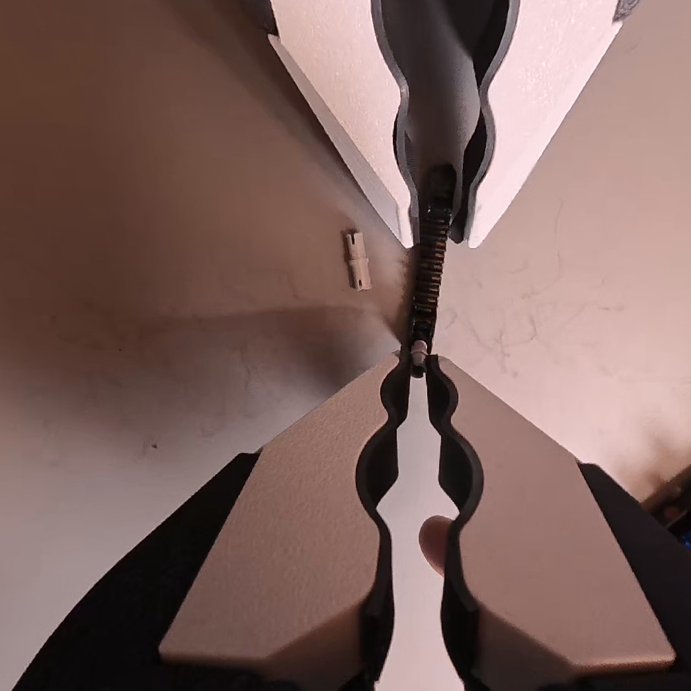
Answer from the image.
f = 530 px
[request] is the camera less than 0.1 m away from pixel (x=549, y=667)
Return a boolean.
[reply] True
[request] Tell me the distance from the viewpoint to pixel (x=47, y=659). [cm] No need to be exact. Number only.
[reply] 7
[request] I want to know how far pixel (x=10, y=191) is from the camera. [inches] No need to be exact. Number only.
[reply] 7
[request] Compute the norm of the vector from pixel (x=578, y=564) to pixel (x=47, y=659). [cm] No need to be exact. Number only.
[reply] 7
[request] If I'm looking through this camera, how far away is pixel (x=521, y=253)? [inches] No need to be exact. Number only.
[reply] 6
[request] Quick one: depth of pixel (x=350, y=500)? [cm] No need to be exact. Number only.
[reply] 8
